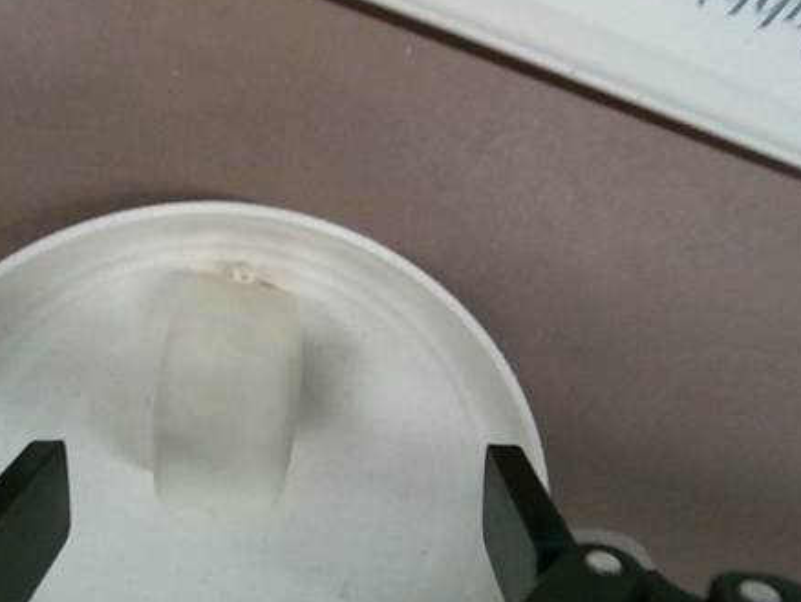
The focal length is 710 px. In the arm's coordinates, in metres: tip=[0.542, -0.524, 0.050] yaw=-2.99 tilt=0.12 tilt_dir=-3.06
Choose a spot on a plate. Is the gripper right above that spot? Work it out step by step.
Plate: at (364, 557)
Spot straight below the gripper: (271, 445)
Error right in the picture ~ 0.030 m
Error up in the picture ~ -0.050 m
Picture right, in the arm's axes = (cos(yaw), sin(yaw)) = (cos(-2.99), sin(-2.99)) = (-0.989, -0.151)
Picture up, in the arm's axes = (-sin(yaw), cos(yaw)) = (0.151, -0.989)
Move = error right * picture right + error up * picture up = 0.030 * (-0.989, -0.151) + (-0.050) * (0.151, -0.989) = (-0.037, 0.045) m
New position = tip + move = (0.542, -0.524) + (-0.037, 0.045) = (0.505, -0.479) m
Distance to move = sqrt((-0.037)**2 + 0.045**2) = 0.058 m
Lined up (within 0.02 m)? 0.058 >= 0.02, so no
